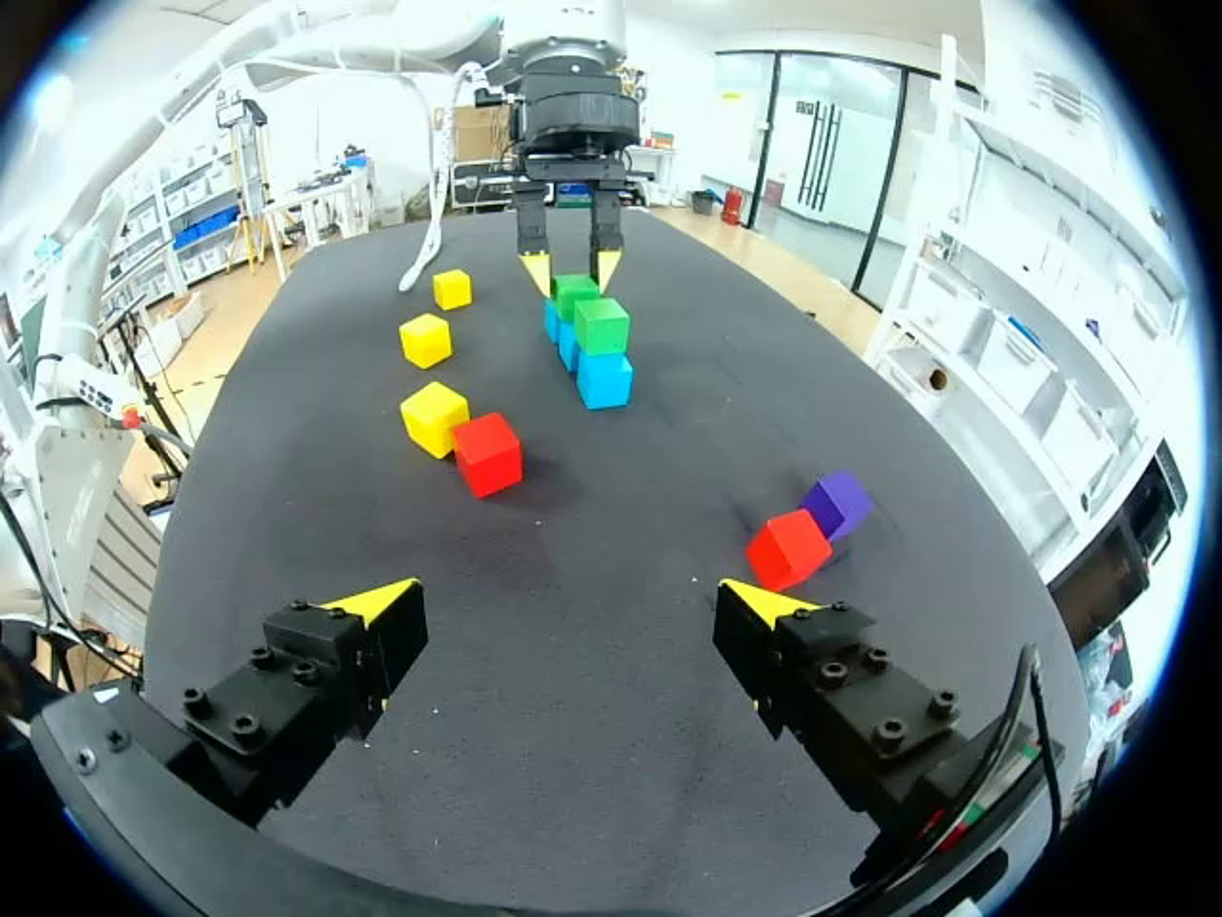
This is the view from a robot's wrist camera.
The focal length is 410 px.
> If the wrist rolled 180 degrees so the camera is upside down, would the red cube @ (485,444) show up to the left or right of the purple cube @ (837,501)?
Right
> In the camera image, is it false that the green cube @ (600,323) isn't on the purple cube @ (837,501)'s right?
No
